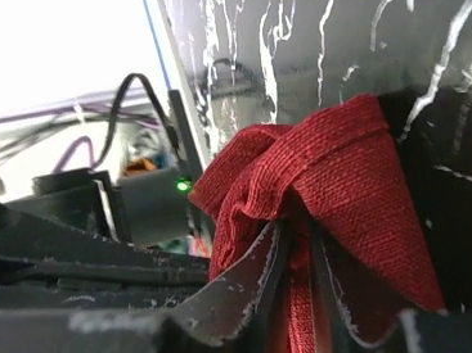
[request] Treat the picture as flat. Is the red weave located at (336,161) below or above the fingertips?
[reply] above
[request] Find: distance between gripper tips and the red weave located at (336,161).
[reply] roughly 0.049 m
